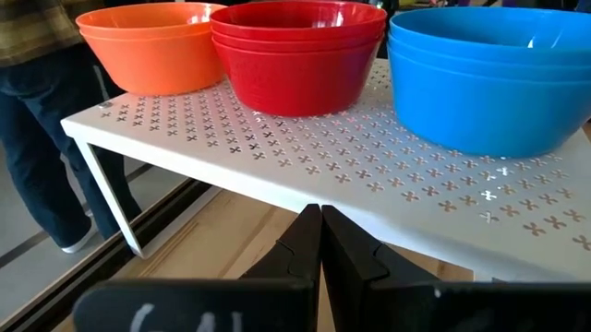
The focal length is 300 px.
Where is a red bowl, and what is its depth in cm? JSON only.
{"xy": [288, 84], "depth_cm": 18.7}
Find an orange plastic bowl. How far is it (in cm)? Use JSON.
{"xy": [161, 65], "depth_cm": 22.1}
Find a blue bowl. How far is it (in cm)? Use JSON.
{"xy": [483, 115], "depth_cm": 15.0}
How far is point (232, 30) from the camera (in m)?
0.176
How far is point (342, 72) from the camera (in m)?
0.188
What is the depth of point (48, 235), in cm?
139.6
